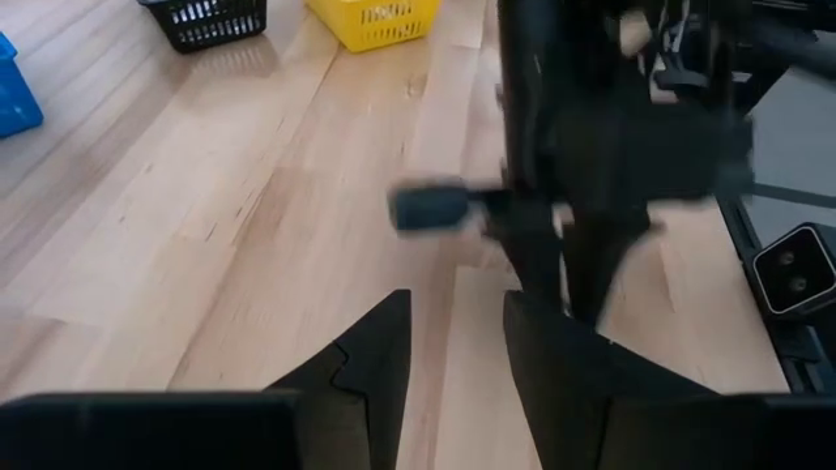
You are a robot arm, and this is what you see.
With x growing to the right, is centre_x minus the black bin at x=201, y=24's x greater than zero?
yes

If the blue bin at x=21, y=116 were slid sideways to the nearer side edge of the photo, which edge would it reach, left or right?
left

